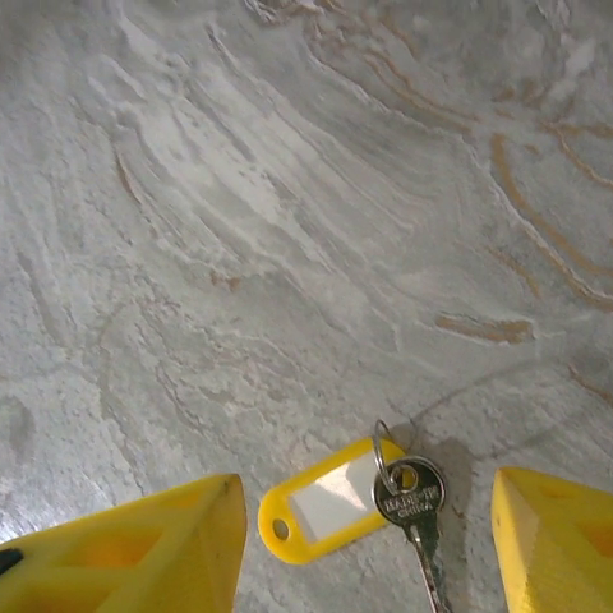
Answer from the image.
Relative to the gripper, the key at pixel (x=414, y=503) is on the right.
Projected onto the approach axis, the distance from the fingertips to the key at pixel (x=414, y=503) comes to 2cm.
